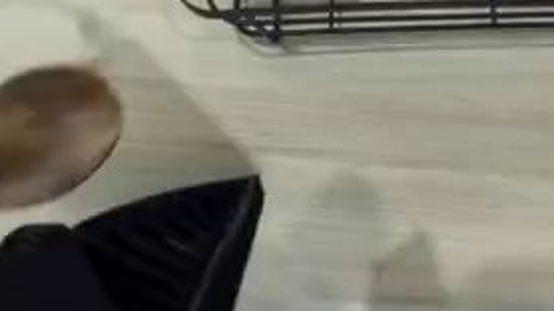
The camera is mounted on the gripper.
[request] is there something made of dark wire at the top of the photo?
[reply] yes, part of a dark wire rack or basket shows along the top edge.
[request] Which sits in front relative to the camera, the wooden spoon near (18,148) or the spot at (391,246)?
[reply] The wooden spoon near (18,148)
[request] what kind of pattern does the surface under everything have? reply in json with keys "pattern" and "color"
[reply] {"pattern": "streaky wood grain", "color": "pale beige"}
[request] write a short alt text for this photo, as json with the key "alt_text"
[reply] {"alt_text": "a blurry brown rounded object beside a black gripper finger, over a pale surface with a black wire rack at the top"}
